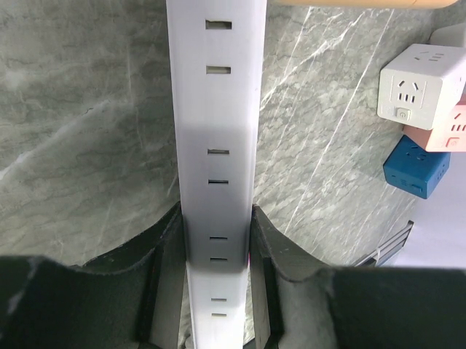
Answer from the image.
How many mm is the white power strip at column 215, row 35 from the camera along each axis? The axes are x right, y down, z forward; give signed x, y, z.
[-5, -45, 91]

Find the displacement vector from the gripper fingertips to the white cube socket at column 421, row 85, in mm, with components along the camera axes, x right, y down, z forward.
[183, -103, 115]

